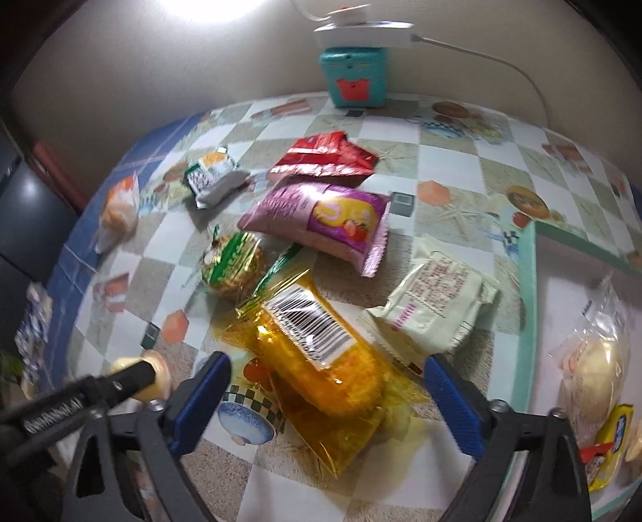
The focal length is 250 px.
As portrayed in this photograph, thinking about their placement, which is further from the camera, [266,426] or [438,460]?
[266,426]

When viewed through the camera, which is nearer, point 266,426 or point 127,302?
point 266,426

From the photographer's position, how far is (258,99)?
339 mm

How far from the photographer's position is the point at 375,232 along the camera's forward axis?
15.5cm

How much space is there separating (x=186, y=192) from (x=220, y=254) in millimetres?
149

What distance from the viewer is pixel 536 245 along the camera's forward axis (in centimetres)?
12.0

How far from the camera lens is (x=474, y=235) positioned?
0.546 ft

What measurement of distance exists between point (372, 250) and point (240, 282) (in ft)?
0.294

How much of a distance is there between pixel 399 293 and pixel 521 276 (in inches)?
3.98

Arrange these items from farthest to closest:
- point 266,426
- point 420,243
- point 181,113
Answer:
point 181,113, point 420,243, point 266,426

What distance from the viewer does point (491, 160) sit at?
19.8 cm

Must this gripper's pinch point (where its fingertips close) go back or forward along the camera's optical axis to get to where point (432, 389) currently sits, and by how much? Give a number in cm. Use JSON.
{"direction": "back", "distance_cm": 3.1}

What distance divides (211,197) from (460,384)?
0.798 ft

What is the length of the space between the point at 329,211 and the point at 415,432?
0.147 meters

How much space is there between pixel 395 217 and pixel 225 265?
13.4cm

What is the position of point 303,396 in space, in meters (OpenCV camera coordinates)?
(-0.010, 0.055, 0.110)

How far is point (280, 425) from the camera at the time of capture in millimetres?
135

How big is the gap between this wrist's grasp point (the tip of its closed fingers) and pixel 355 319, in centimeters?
3.6

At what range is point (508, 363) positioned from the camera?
4.88 inches

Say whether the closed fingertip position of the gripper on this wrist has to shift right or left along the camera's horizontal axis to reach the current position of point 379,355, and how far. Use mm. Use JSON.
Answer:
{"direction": "right", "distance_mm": 32}

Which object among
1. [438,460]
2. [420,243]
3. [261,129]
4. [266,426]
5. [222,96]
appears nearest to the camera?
[438,460]

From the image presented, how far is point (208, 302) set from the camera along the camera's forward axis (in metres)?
0.182

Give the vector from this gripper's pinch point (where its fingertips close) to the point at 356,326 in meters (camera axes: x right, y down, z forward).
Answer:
(0.019, -0.009, 0.025)

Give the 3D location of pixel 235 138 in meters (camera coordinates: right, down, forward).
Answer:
(-0.126, -0.203, 0.289)

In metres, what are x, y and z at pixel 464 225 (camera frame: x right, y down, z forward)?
(0.112, -0.046, 0.172)

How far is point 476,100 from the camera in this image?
9.46 inches

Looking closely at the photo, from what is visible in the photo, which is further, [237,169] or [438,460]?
[237,169]
